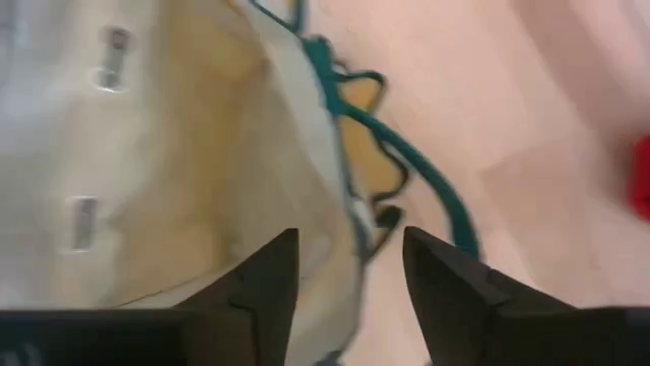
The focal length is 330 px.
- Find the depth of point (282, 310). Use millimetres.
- 80 mm
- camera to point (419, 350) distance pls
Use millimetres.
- 236 mm
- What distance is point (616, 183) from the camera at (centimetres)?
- 19.6 cm
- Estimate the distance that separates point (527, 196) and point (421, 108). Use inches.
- 3.5 in
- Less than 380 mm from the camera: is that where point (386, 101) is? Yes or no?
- Yes
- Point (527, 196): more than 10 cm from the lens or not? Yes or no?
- Yes
